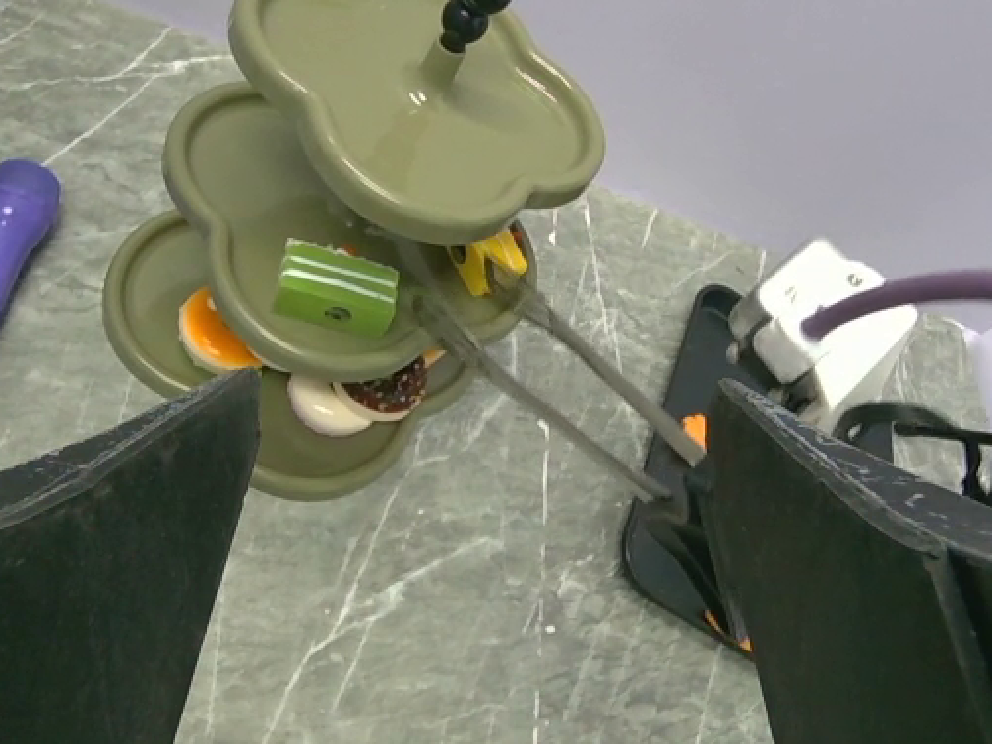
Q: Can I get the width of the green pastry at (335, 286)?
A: 44 mm.
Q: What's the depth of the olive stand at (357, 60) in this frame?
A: 393 mm.
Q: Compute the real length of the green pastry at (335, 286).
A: 66 mm.
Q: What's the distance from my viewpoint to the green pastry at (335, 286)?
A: 423 mm.
